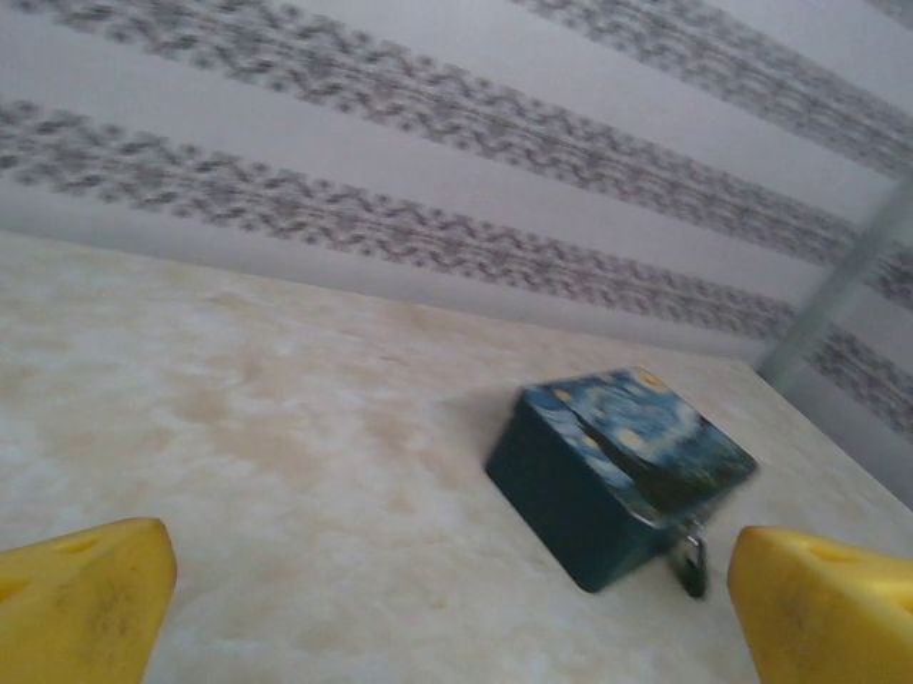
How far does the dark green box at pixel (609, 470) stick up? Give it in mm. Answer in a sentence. As it sits, the dark green box at pixel (609, 470) is 76 mm tall.
